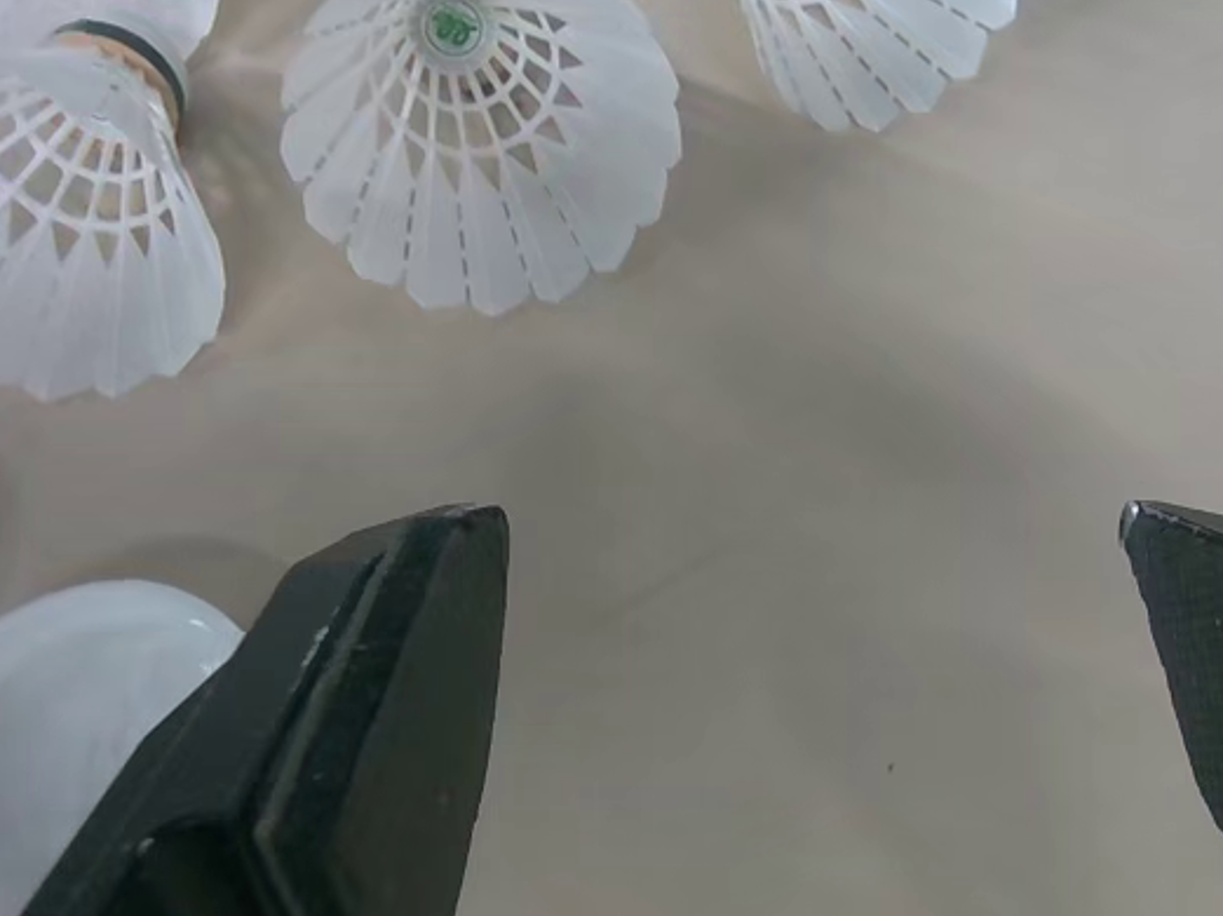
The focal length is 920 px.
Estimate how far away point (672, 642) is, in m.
0.134
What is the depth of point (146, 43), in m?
0.199
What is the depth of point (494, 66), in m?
0.199
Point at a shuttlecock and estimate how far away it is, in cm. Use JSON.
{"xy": [482, 104], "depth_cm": 19.5}
